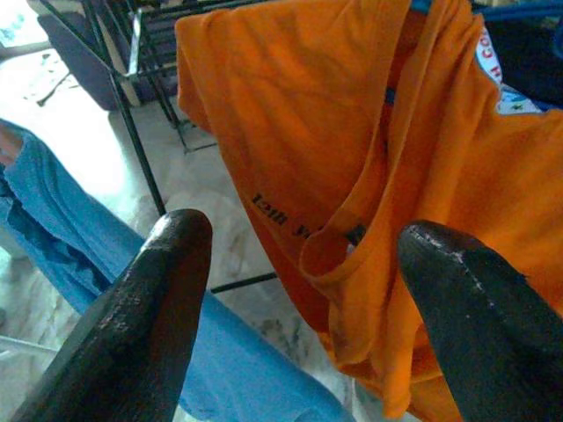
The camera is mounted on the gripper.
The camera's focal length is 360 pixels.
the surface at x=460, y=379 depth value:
0.072 m
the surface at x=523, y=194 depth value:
0.187 m
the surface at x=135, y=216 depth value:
1.096 m
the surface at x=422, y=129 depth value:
0.195 m
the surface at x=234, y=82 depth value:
0.261 m
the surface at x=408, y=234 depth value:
0.096 m
